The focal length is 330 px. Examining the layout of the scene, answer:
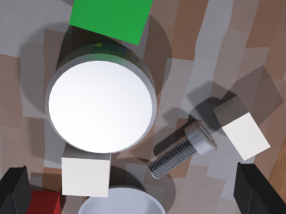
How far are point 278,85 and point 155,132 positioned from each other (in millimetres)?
112

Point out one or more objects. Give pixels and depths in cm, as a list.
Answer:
- cube [85, 172]: 26.9 cm
- block [241, 128]: 26.2 cm
- can [101, 99]: 24.4 cm
- bolt [184, 150]: 28.3 cm

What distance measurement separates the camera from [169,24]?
0.840 ft

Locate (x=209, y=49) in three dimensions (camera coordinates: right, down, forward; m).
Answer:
(0.053, -0.046, 0.266)

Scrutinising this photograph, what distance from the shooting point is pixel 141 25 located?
0.688 ft

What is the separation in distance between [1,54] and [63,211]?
0.17 metres

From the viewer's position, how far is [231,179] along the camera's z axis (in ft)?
1.07

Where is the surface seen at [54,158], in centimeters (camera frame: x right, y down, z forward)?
(-8.3, 4.9, 30.8)

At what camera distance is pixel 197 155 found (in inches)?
12.25

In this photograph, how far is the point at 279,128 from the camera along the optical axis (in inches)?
11.84

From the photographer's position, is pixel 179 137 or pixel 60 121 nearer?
pixel 60 121

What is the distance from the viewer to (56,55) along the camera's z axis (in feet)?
0.86

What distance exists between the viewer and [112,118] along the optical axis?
0.25 meters

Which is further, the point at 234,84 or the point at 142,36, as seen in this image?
the point at 234,84

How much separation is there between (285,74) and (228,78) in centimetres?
4.6

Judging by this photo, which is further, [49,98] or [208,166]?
[208,166]

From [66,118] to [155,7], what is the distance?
0.11 metres

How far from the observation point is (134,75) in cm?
23.6
